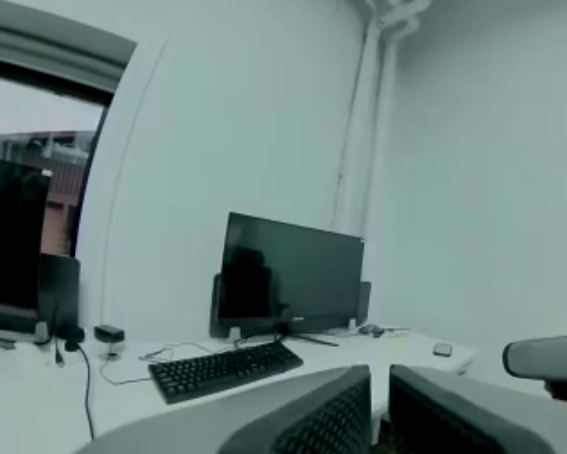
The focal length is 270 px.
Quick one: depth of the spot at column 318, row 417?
Roughly 7.5 centimetres
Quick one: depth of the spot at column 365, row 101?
Roughly 150.1 centimetres
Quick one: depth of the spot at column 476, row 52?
Roughly 115.4 centimetres
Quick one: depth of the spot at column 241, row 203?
Roughly 120.3 centimetres
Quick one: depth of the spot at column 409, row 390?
Roughly 8.3 centimetres
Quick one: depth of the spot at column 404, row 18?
Roughly 144.5 centimetres
